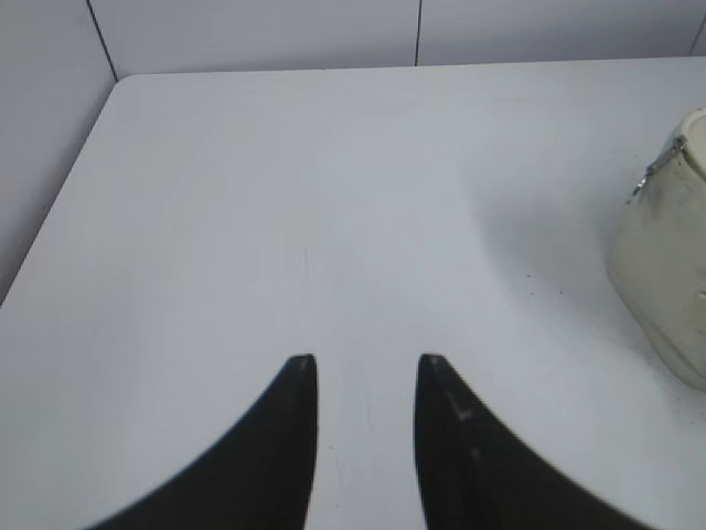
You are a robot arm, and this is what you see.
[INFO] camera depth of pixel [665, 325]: 15.5 inches
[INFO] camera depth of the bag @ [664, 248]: 14.8 inches
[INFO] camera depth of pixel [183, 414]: 15.0 inches
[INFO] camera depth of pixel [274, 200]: 20.9 inches
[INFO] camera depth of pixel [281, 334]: 16.7 inches
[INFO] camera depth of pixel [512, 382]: 15.4 inches
